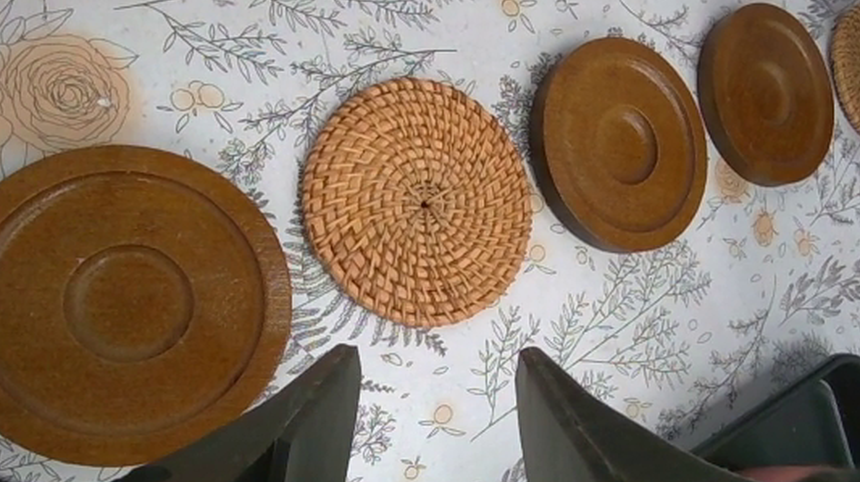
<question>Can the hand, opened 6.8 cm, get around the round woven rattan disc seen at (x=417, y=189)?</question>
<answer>No.</answer>
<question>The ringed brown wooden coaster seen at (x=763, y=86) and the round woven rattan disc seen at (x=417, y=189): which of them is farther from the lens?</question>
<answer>The ringed brown wooden coaster.</answer>
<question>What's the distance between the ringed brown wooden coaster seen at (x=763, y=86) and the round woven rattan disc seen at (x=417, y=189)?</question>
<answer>About 24.1 cm.</answer>
